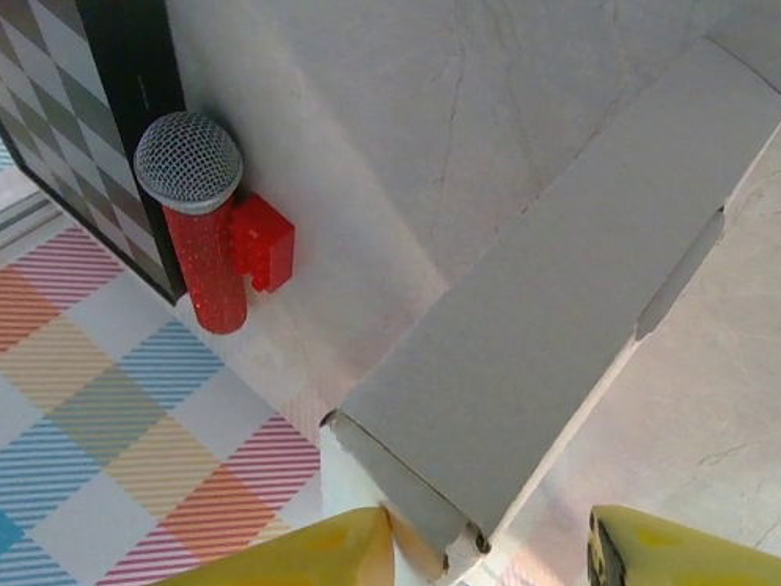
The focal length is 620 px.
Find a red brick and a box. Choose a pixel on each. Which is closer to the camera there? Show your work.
Red brick: at (266, 239), depth: about 35.4 cm
Box: at (568, 319), depth: about 10.5 cm
Comparison: 10.5 < 35.4
Answer: box
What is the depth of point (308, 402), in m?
0.595
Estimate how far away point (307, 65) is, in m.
0.254
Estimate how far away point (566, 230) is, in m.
0.114
